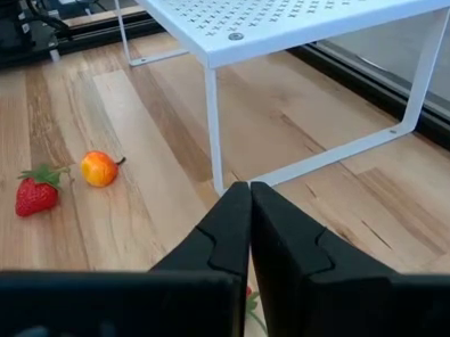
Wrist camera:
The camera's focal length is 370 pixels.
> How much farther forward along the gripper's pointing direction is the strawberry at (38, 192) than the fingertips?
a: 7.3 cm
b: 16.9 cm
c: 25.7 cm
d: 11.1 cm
b
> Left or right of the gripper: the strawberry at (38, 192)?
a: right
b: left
b
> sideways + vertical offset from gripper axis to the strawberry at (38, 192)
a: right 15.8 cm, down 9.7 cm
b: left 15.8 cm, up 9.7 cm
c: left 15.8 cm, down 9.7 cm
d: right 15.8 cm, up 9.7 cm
c
